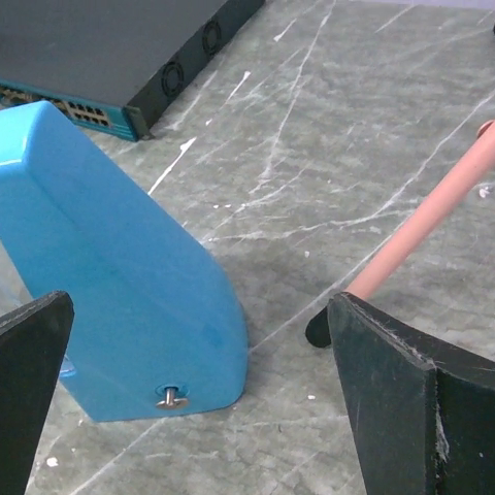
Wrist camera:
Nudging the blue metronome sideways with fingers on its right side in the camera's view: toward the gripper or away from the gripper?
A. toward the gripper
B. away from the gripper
B
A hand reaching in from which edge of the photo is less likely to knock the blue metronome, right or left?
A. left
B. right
B
